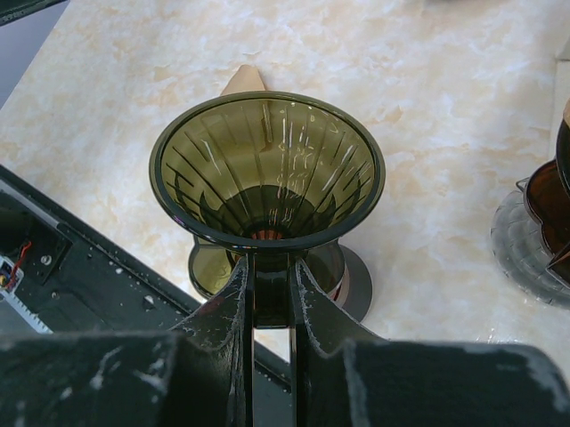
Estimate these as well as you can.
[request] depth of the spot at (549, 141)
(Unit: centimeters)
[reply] around 31.3 centimeters
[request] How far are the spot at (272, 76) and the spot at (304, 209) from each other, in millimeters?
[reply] around 297 millimeters
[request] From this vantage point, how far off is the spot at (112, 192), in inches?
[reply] around 18.9 inches
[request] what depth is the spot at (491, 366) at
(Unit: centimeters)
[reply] around 3.2 centimeters
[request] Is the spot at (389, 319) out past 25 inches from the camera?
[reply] no
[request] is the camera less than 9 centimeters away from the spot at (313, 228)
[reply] no
